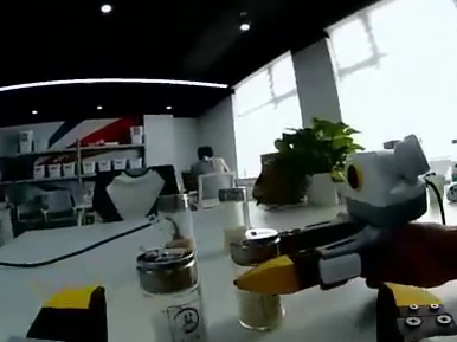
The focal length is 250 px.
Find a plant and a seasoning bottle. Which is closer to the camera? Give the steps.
Plant: pixel (313, 150), depth ≈ 97.9 cm
Seasoning bottle: pixel (168, 276), depth ≈ 15.0 cm
Comparison: 15.0 < 97.9
Answer: seasoning bottle
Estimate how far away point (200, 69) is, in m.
3.964
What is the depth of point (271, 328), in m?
0.195
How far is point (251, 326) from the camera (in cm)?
19.6
